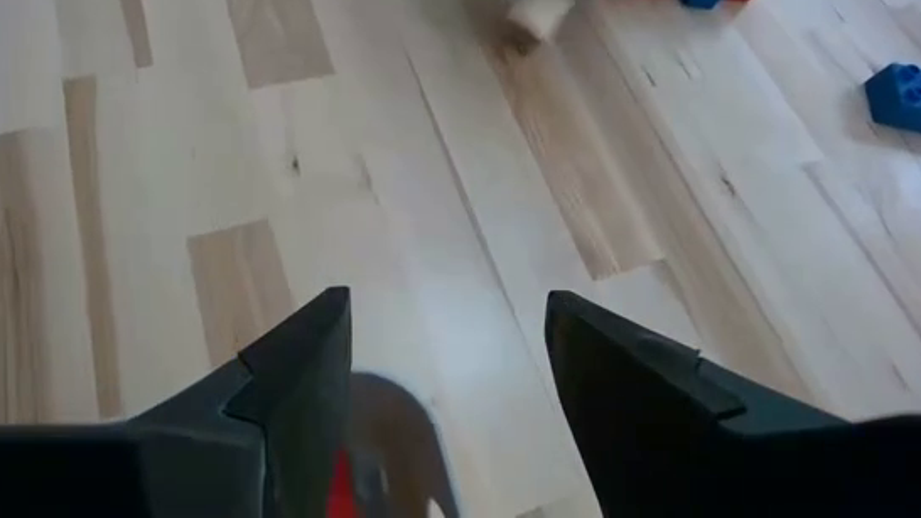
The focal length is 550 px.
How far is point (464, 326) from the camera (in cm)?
24.5
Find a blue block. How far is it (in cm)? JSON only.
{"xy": [901, 86], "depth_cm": 32.2}
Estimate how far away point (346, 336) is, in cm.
9.6
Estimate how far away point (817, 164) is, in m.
0.313
